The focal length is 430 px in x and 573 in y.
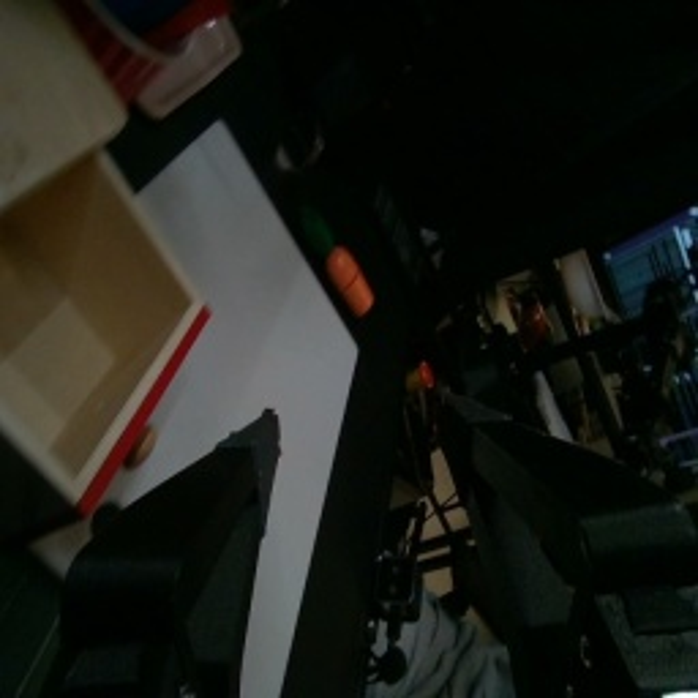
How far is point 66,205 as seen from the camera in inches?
9.73

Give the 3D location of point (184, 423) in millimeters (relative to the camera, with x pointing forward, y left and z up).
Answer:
(301, 117, -38)

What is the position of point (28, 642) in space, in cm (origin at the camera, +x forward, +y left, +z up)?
(20.5, 15.6, -10.5)

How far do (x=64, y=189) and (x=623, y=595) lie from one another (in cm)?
29.0

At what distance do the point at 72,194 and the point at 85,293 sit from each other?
0.04 metres

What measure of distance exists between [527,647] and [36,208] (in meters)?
0.29

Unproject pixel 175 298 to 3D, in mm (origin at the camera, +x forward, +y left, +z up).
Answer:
(259, 105, 25)

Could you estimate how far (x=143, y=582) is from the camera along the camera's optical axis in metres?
0.07

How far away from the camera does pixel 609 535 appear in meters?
0.07

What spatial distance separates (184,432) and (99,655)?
24.3 cm

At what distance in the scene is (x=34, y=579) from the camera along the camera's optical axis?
212mm

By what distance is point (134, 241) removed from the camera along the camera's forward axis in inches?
9.78

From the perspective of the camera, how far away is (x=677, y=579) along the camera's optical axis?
7.2 cm

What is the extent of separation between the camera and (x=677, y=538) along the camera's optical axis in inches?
2.85

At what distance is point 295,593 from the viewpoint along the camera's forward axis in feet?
1.14

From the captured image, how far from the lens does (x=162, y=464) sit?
28.2 cm
